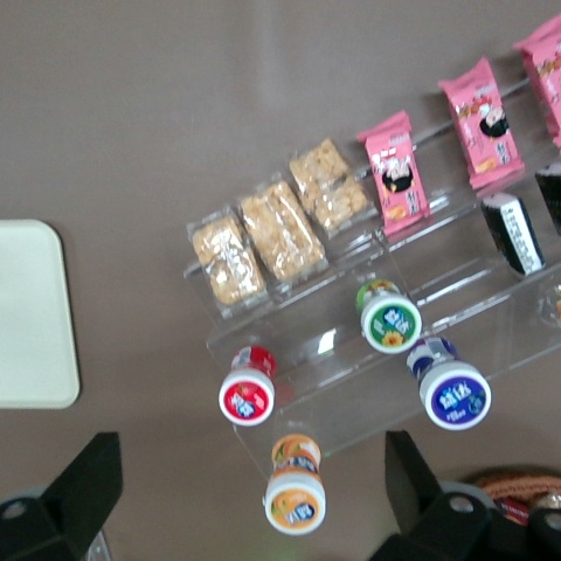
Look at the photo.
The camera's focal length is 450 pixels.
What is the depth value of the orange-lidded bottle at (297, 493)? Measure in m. 0.395 m
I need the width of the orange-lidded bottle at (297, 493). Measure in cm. 4.8 cm
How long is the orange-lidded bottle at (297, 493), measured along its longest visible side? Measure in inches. 3.8 in
